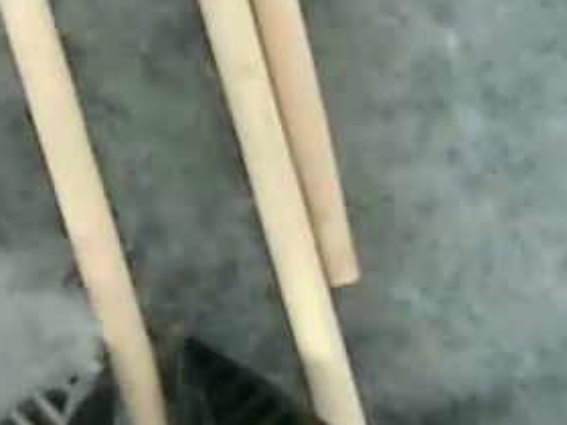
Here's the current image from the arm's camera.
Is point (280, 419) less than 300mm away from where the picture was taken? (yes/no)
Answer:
Yes.
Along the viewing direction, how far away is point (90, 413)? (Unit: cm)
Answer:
10.8cm.
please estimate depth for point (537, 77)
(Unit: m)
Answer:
0.125m.
